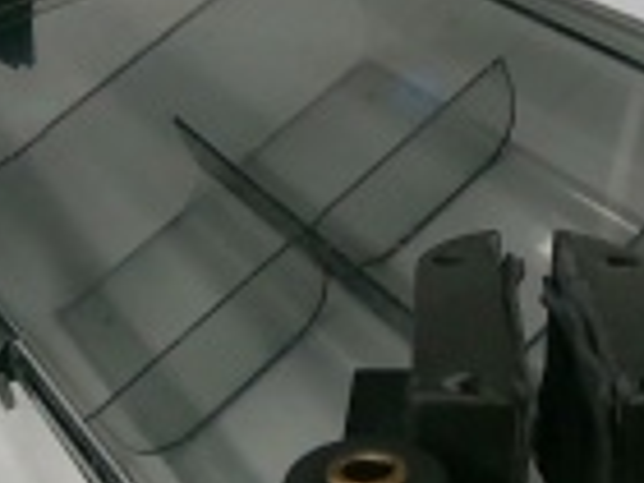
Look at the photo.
What's the distance to the point at (549, 195) from the camera position? Use millimetres. Answer: Approx. 225 mm.
Quick one: depth of the lid at pixel (370, 126)? Use millimetres. Answer: Approx. 255 mm.
Any idea how far the lid at pixel (370, 126) is from the point at (489, 140)? Use millimetres. Answer: Approx. 32 mm.
The point at (540, 25) or the point at (499, 121), farther from camera? Answer: The point at (499, 121).
How far is the point at (503, 48) from the point at (494, 420)? Use millimetres. Answer: Approx. 163 mm.
